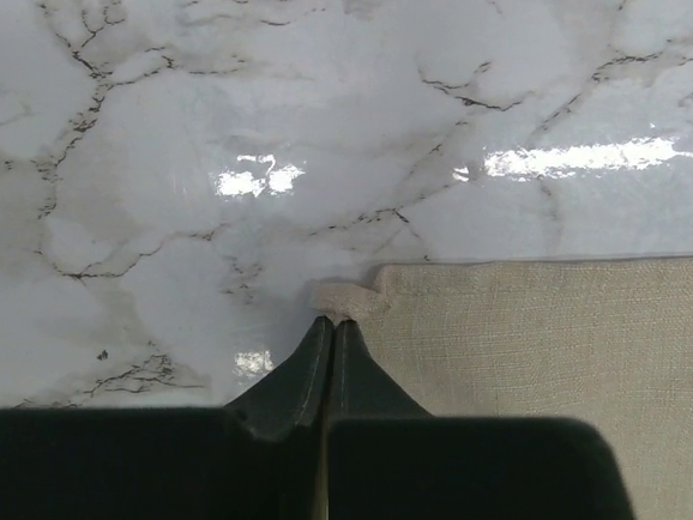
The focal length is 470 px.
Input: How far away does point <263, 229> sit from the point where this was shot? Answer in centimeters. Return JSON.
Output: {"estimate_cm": 14.5}
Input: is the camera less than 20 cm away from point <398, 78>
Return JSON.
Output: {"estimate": true}
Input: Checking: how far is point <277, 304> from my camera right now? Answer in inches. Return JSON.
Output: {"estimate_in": 5.9}
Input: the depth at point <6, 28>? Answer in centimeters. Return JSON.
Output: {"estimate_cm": 13.1}
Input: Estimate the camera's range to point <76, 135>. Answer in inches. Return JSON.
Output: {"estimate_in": 5.4}
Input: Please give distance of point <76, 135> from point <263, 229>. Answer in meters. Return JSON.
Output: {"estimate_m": 0.060}
